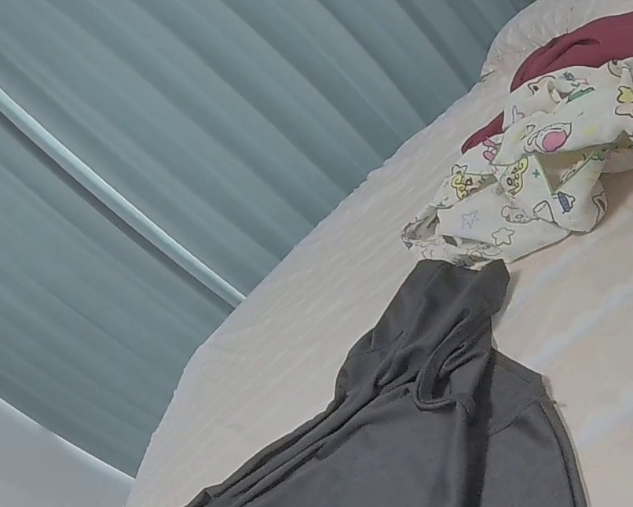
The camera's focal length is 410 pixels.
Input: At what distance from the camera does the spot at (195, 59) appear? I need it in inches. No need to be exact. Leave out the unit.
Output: 61
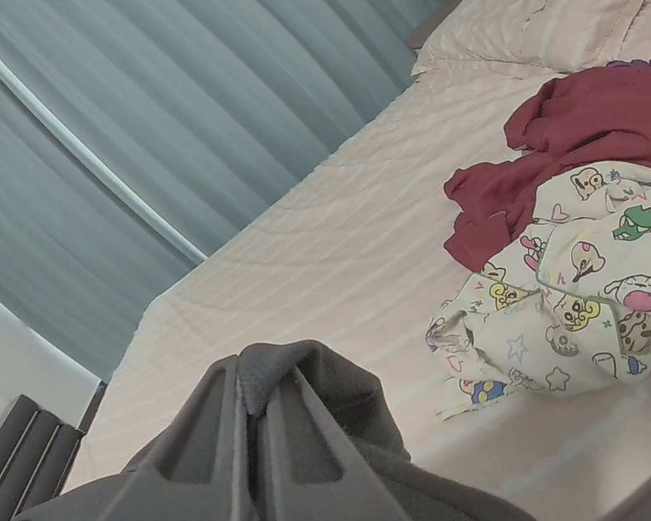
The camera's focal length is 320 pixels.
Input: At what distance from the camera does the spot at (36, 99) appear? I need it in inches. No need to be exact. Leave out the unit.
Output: 40
